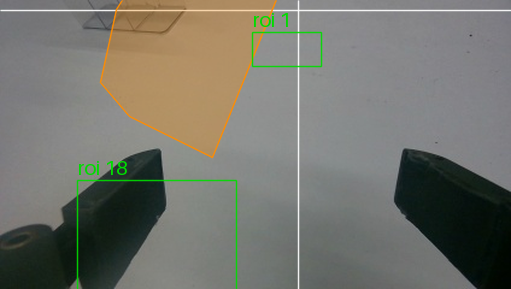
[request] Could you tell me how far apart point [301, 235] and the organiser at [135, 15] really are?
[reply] 13.0 inches
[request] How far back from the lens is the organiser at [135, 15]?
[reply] 12.9 inches
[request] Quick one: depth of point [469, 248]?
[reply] 2.6 inches
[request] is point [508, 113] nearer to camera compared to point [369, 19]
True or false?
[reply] True
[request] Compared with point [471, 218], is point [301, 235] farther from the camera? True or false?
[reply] True
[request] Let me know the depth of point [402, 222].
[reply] 5.8 inches
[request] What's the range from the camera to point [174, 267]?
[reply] 5.9 inches
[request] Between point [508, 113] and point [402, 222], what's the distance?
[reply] 4.6 inches
